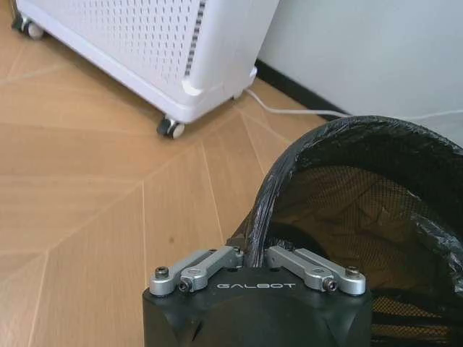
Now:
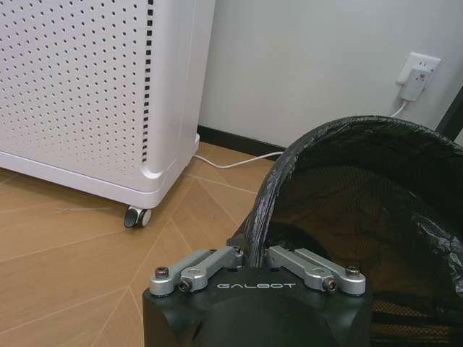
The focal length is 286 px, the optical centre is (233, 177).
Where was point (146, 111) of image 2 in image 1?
[198, 22]
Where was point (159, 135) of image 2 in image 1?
[206, 52]
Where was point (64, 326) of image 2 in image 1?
[82, 192]
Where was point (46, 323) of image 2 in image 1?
[69, 184]
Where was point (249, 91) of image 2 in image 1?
[325, 37]
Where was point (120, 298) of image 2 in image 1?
[131, 188]
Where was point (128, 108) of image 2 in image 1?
[182, 14]
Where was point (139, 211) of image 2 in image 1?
[172, 122]
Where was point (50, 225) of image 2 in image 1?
[96, 111]
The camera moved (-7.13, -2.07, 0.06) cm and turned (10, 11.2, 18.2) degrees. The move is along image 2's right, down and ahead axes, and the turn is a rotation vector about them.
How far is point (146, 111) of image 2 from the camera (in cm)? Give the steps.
Same point in image 1: (198, 22)
Lens distortion: small
Corrected for the turn = (198, 22) rotated by (-10, -11.2, -18.2) degrees = (105, 101)
Shift in x = 105 - 146 = -41 px
Pixels from centre = 105 - 233 = -128 px
Depth = (focal length · move right - pixels from centre · move ahead) / shift = (286 · (-7.13) - (-128) · 0.06) / (-41) = (-2039.18 - (-7.68)) / (-41) = -2031.5 / (-41) = 49.5 cm
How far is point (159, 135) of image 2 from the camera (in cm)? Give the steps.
Same point in image 1: (206, 52)
Lens distortion: small
Corrected for the turn = (206, 52) rotated by (-10, -11.2, -18.2) degrees = (121, 126)
Shift in x = 121 - 159 = -38 px
Pixels from centre = 121 - 233 = -112 px
Depth = (focal length · move right - pixels from centre · move ahead) / shift = (286 · (-7.13) - (-112) · 0.06) / (-38) = (-2039.18 - (-6.72)) / (-38) = -2032.46 / (-38) = 53.5 cm
